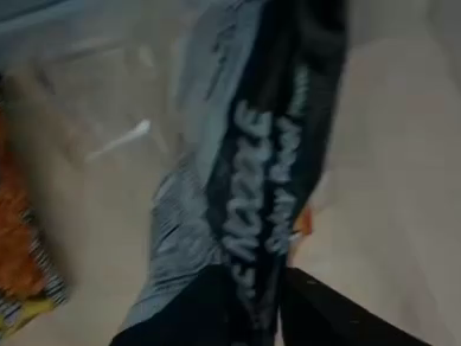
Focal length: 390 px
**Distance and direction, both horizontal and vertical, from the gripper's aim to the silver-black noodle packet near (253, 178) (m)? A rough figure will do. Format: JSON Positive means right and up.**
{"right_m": 0.00, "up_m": 0.03}

